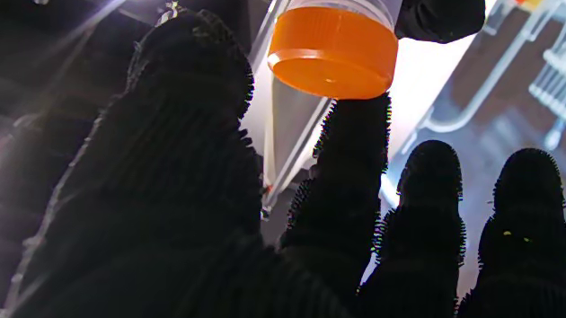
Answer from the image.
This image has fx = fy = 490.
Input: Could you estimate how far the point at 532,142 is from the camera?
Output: 0.80 metres
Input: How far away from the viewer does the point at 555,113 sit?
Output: 0.77 metres
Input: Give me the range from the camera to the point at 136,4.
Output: 4.75 metres
